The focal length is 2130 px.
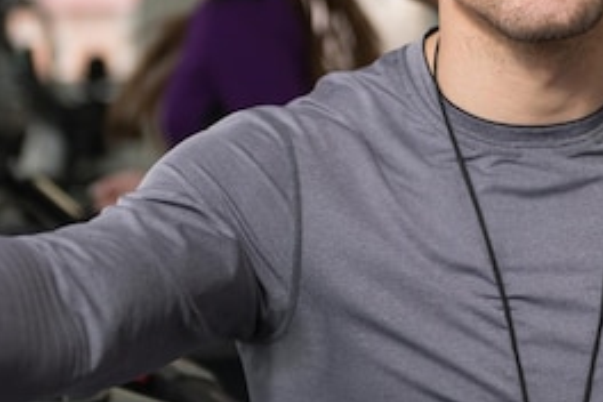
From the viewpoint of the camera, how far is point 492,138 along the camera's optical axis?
1292 millimetres

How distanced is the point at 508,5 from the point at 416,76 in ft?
0.32

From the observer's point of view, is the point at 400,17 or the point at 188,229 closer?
the point at 188,229

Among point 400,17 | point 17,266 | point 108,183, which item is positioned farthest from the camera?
point 400,17

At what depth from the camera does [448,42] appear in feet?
4.34

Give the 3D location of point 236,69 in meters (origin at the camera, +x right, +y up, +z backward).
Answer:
(-0.09, 0.19, -3.01)

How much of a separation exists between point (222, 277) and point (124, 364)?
0.12 m

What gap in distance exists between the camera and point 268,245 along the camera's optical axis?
4.09 ft

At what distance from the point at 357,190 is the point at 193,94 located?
1790 millimetres

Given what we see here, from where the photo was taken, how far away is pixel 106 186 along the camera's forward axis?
3244 millimetres

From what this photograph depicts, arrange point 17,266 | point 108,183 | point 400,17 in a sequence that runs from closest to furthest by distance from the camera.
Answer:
point 17,266 → point 108,183 → point 400,17

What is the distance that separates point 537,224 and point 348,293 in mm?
121

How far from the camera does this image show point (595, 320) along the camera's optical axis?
125cm

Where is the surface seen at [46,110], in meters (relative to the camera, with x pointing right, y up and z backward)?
(-0.75, 0.27, -6.32)

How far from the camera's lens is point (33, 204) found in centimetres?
256

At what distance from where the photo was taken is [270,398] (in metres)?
1.30

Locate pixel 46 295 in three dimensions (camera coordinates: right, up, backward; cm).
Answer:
(-12, -4, -102)

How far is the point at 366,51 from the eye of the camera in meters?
3.17

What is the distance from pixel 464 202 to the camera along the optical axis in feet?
4.16

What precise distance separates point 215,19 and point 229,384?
1.20 meters

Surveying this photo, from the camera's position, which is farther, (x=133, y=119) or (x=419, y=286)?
(x=133, y=119)

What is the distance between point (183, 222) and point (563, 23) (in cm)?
26

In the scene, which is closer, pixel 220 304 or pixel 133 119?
pixel 220 304
